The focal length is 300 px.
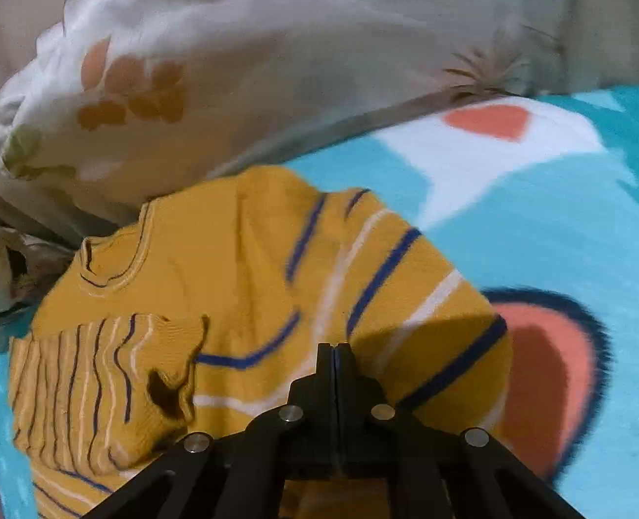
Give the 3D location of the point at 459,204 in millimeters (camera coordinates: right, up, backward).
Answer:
(72, 29, -144)

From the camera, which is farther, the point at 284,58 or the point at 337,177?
the point at 337,177

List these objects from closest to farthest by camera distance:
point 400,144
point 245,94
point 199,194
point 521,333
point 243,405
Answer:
1. point 521,333
2. point 243,405
3. point 245,94
4. point 400,144
5. point 199,194

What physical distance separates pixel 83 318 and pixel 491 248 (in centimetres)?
31.0

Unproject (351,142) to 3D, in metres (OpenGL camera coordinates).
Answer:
(0.021, 0.079, -0.193)

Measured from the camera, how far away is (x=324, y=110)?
17.4 centimetres

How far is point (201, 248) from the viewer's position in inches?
7.15

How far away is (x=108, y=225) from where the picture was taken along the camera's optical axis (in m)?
0.29

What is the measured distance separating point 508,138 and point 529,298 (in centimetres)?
10.1

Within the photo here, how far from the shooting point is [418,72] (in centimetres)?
15.4

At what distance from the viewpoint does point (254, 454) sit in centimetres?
5.9

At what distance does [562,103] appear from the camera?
0.500ft

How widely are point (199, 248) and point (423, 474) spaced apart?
17.4cm

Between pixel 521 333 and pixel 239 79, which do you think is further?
pixel 239 79

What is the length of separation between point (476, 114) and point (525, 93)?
0.09m

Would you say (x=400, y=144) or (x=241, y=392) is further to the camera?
(x=400, y=144)

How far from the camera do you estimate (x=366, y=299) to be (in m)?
0.12

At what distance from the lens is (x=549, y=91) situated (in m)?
0.17

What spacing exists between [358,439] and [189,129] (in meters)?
0.19

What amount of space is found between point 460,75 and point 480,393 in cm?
18.8

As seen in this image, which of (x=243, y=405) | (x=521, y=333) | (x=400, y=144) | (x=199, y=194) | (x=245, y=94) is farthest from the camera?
(x=199, y=194)

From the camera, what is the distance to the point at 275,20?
11.5 centimetres

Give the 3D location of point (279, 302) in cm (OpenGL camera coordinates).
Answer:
(-1.9, -2.0, -14.3)
